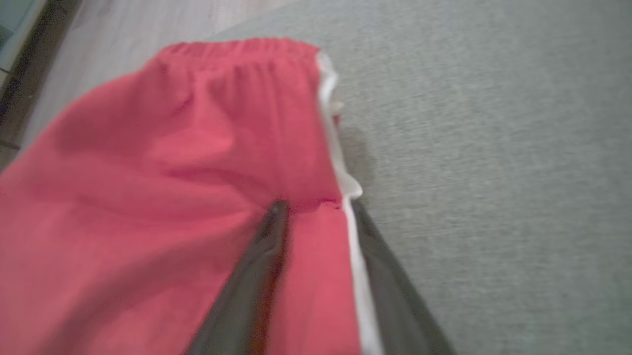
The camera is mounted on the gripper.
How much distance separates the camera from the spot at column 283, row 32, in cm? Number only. 20.1
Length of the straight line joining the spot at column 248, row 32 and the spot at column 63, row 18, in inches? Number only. 87.1
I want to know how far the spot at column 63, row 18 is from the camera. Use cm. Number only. 143.9
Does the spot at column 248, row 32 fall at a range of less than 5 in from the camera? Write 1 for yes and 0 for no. 0
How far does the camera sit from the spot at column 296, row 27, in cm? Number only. 19.2
